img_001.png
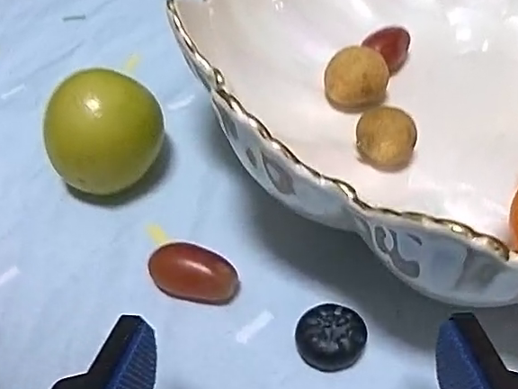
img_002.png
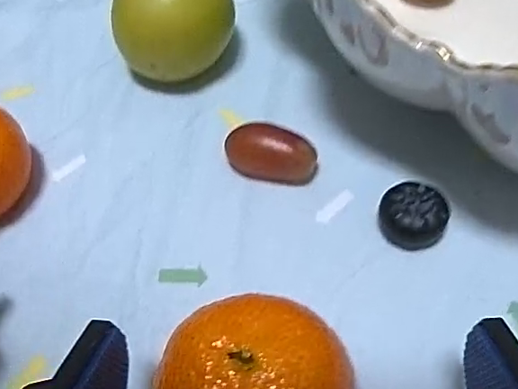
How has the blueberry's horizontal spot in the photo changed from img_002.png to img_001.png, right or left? Left.
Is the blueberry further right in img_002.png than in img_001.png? Yes.
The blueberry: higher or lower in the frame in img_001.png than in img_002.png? Lower.
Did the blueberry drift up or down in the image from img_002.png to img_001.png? Down.
